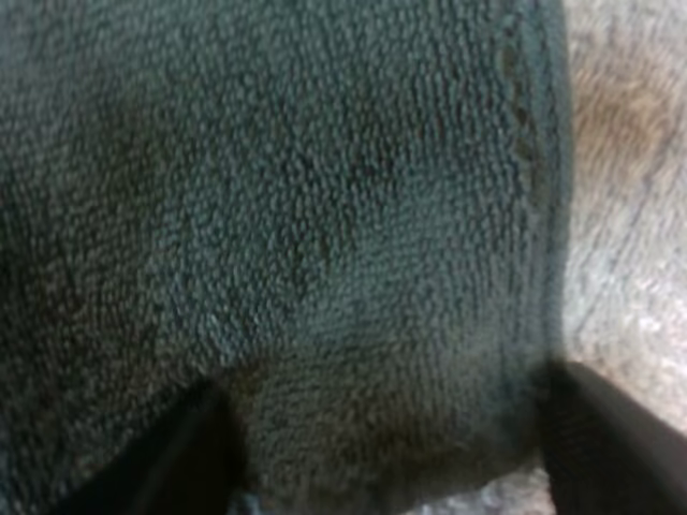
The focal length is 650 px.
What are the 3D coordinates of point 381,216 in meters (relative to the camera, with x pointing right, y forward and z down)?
(0.003, 0.098, -0.008)

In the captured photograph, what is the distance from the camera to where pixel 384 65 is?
0.095m

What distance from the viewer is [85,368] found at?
0.097 metres

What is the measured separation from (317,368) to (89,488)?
0.036 meters

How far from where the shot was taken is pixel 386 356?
0.102m

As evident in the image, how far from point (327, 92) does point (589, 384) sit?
0.184ft

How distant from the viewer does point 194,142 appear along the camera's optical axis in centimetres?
9.5

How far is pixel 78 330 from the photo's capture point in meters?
0.096

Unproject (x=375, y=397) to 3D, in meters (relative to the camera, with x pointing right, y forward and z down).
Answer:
(0.003, 0.102, 0.020)

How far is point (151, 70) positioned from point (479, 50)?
0.047m

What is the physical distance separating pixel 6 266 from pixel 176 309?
0.024 metres

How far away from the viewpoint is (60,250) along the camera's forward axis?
94mm

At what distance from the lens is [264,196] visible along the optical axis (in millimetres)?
96

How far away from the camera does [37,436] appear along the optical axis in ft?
0.320

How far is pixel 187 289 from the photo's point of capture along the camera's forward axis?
9.7 centimetres

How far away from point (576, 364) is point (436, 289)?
0.025 metres

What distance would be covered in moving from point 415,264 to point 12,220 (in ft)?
0.192

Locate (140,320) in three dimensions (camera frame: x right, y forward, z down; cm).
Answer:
(-3.2, 9.7, 0.8)
